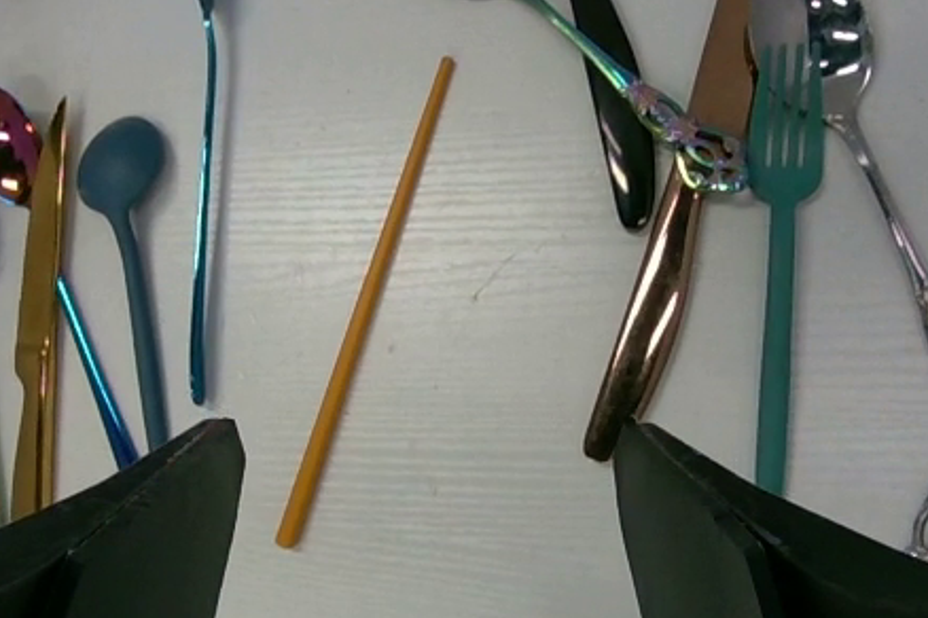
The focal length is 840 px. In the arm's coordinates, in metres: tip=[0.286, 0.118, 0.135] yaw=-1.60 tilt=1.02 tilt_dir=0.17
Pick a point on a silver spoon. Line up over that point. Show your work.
Silver spoon: pixel (804, 3)
Where the gripper would land: (557, 438)
Error right in the picture ≈ 0.081 m
Error up in the picture ≈ 0.128 m
Picture right, in the arm's axes = (cos(yaw), sin(yaw)) = (cos(-1.60), sin(-1.60)) = (-0.029, -1.000)
Picture up, in the arm's axes = (-sin(yaw), cos(yaw)) = (1.000, -0.029)
Move = error right × picture right + error up × picture up = 0.081 × (-0.029, -1.000) + 0.128 × (1.000, -0.029) = (0.126, -0.085) m
New position = tip + move = (0.286, 0.118) + (0.126, -0.085) = (0.412, 0.033) m
Length of the move = √(0.126² + (-0.085)²) = 0.152 m
Lined up to begin with (within 0.02 m)? 0.152 ≥ 0.02, so no
